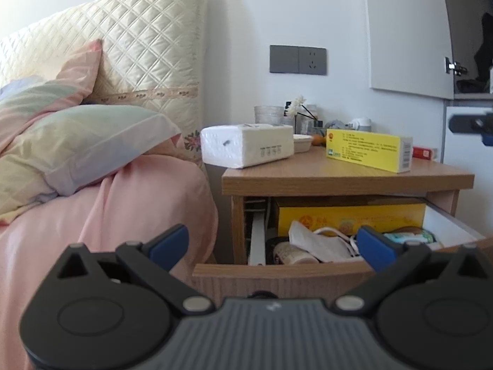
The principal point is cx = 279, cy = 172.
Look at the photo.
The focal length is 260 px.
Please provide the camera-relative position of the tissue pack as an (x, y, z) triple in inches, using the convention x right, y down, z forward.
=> (-1.6, -1.2, 14.2)
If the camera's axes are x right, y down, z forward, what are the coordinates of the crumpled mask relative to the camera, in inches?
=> (2.3, 4.2, 13.9)
